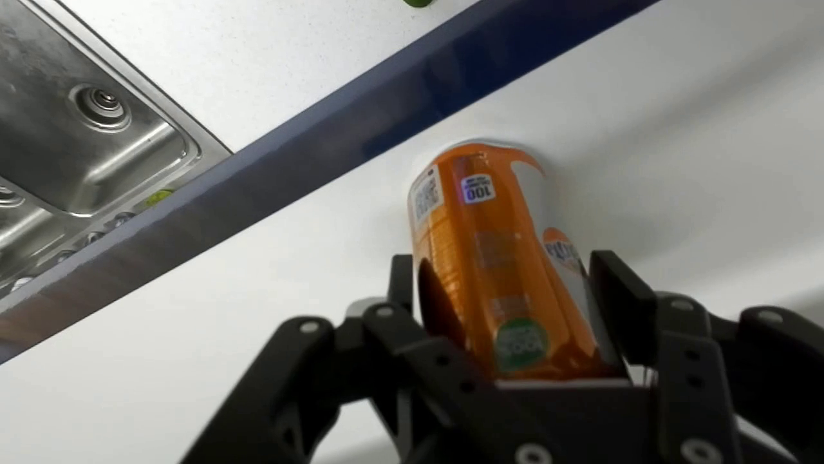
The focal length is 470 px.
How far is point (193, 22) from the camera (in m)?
0.75
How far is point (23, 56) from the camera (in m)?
0.89
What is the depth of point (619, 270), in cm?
14.4
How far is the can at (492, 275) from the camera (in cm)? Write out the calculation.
True span: about 5.3 cm
Endpoints: (420, 302), (574, 247)
Apparent span = sqrt((574 - 420)^2 + (302 - 247)^2) = 164 px
Distance = focal length * true span / apparent span = 470 * 5.3 / 164 = 15.2 cm
